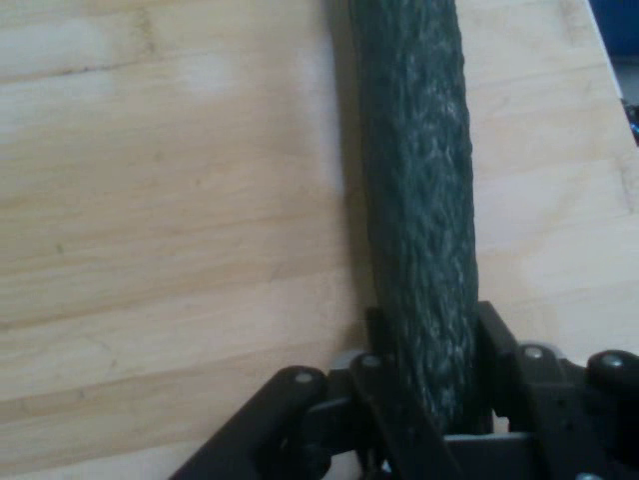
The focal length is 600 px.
please estimate depth for the spot at (141, 441)
In cm, please.
Estimated at 19.5 centimetres.
Which is further into the scene, the spot at (412, 150) or the spot at (82, 267)?
I think the spot at (82, 267).
Guess how far the spot at (179, 328) is from the lens. In cm, please.
About 20.4 centimetres from the camera.
How far is the spot at (365, 245) from where the picture was taken? In cm, please.
About 21.4 centimetres from the camera.
